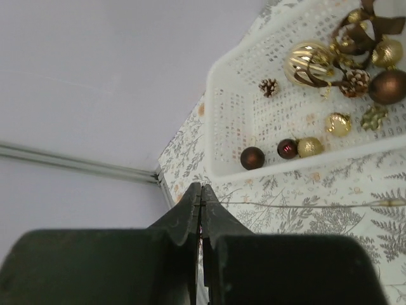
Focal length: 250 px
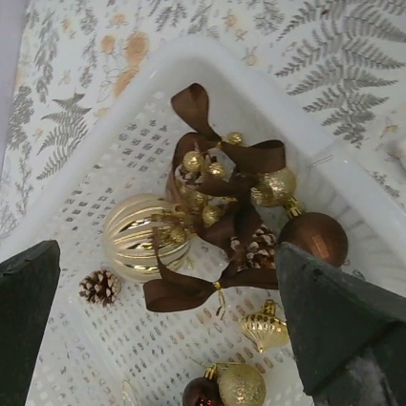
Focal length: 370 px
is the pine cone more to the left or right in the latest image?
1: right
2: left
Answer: 2
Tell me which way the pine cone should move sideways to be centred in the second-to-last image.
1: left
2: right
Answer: 1
